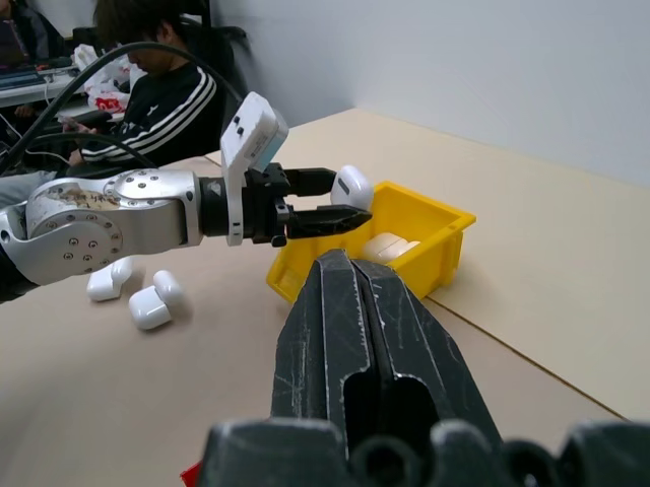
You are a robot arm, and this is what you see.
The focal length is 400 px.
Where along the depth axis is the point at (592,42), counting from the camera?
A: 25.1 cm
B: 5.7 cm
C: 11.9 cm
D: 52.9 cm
D
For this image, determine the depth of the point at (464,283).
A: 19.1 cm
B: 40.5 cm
B
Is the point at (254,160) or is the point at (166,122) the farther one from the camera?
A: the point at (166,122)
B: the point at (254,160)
A
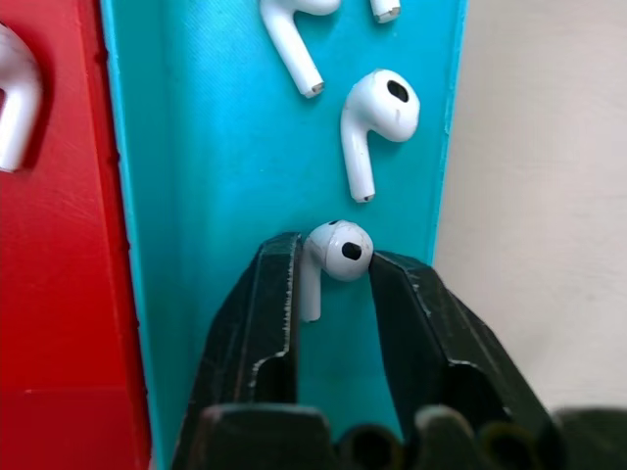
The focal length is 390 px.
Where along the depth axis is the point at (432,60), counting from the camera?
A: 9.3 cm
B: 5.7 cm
A
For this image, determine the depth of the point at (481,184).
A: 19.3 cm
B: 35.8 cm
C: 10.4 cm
C
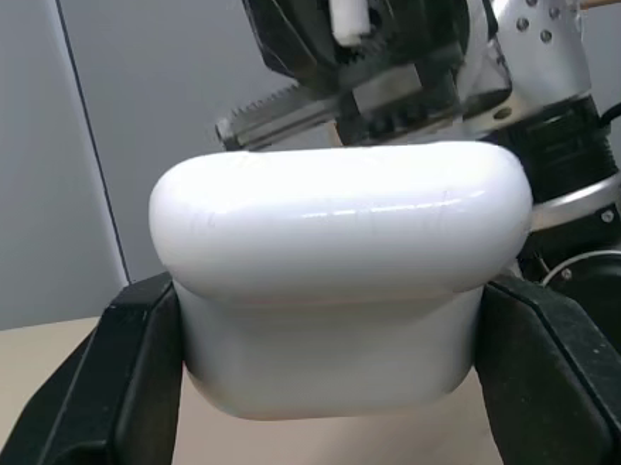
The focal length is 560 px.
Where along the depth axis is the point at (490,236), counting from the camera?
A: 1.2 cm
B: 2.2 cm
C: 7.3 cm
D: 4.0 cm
C
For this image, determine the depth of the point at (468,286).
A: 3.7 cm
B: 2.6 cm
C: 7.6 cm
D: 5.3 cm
C
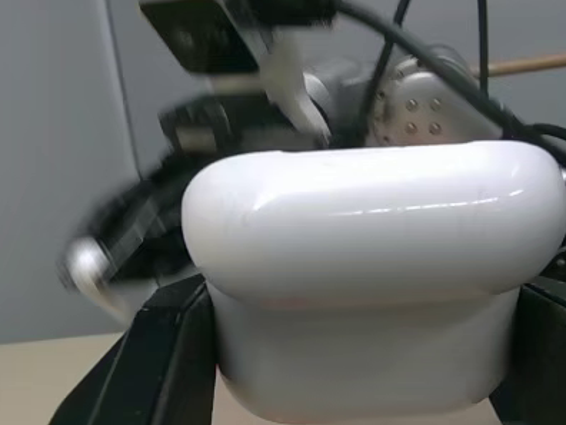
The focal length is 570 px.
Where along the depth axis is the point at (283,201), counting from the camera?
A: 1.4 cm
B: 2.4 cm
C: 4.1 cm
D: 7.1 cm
D
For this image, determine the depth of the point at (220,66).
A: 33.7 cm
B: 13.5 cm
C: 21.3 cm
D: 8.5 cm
C
